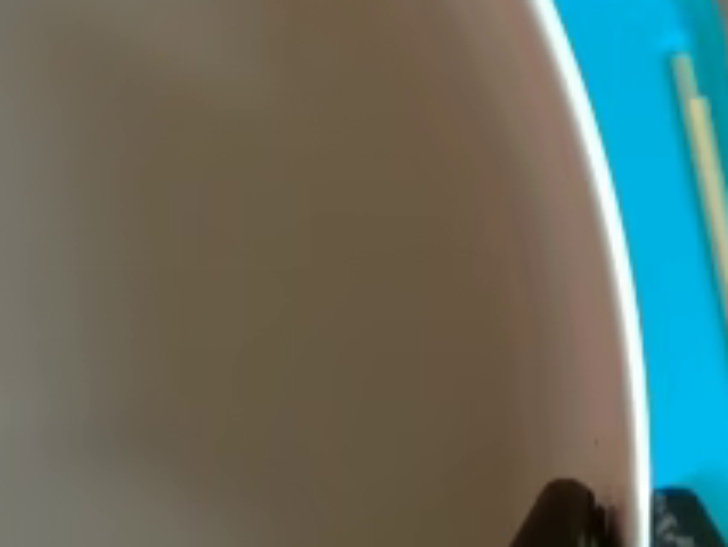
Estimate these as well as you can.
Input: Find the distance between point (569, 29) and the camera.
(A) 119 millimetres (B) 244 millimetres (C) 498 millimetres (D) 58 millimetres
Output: C
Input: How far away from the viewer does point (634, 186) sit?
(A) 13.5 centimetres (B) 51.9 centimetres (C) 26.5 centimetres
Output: B
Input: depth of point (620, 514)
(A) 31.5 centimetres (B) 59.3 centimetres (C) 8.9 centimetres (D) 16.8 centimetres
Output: C
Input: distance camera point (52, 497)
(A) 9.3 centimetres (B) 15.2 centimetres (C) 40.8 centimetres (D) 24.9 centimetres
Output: B
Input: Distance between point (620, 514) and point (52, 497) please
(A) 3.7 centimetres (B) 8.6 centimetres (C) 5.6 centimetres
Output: B
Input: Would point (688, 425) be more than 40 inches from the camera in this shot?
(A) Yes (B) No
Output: B
